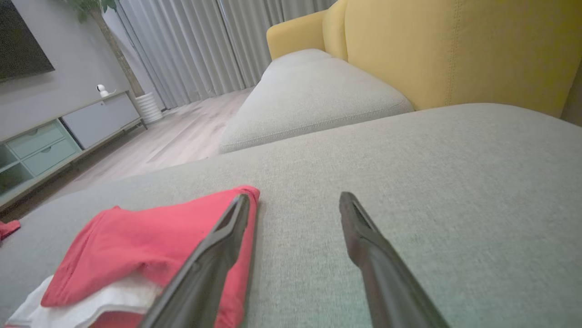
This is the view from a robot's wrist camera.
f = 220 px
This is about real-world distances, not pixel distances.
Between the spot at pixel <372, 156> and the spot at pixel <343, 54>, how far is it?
They're about 1460 mm apart.
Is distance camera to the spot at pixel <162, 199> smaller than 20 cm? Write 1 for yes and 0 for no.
0
